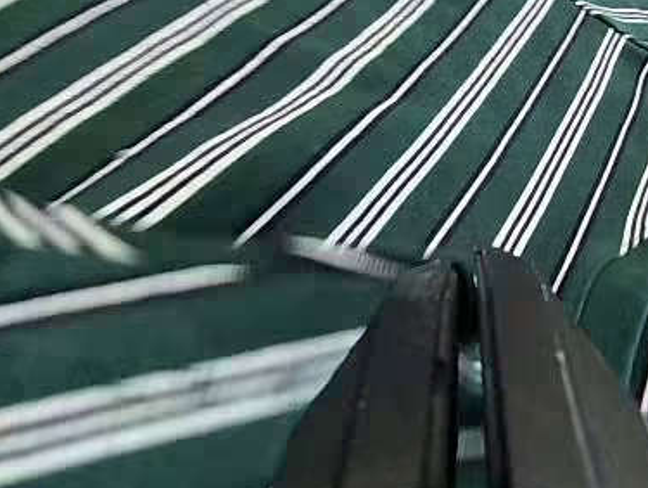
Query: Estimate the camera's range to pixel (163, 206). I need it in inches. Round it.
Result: About 6 in.
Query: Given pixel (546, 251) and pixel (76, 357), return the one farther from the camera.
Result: pixel (546, 251)
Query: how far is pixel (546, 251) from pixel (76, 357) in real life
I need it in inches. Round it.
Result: Close to 5 in.
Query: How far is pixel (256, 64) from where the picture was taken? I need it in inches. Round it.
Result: I'd estimate 7 in.
